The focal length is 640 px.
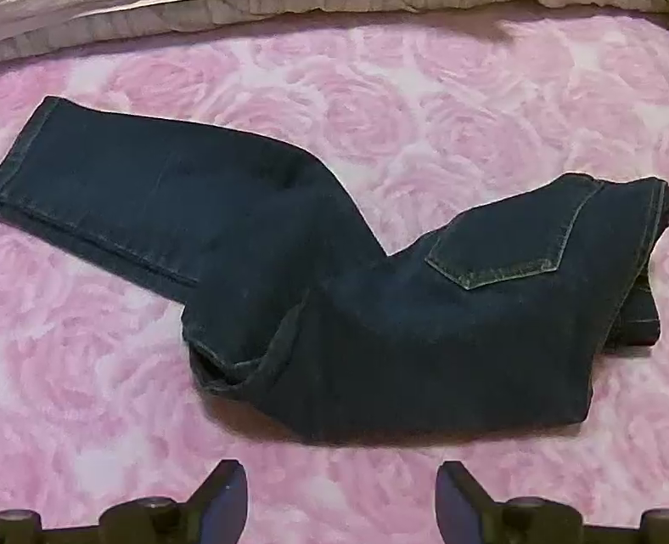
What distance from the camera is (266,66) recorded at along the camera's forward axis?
0.662 metres

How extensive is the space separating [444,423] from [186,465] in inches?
7.58

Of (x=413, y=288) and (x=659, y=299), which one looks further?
(x=659, y=299)

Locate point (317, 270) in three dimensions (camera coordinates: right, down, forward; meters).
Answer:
(-0.014, -0.001, 0.510)

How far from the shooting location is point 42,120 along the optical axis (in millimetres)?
563

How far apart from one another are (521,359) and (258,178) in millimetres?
280

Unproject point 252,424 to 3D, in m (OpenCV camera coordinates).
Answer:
(-0.061, 0.112, 0.461)

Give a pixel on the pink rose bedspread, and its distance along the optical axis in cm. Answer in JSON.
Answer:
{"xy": [23, 376], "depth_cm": 45.5}

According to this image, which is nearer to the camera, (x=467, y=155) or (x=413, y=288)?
(x=413, y=288)

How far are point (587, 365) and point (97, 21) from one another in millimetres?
579

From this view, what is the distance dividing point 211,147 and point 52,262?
0.179 m

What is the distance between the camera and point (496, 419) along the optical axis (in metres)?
0.463

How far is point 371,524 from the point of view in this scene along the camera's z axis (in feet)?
1.413

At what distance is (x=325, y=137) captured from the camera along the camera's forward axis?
62.4 cm

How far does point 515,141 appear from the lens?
66.0cm

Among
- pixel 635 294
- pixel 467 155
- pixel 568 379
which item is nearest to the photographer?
pixel 568 379

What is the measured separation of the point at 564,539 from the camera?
87 mm

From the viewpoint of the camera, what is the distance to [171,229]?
0.534 meters
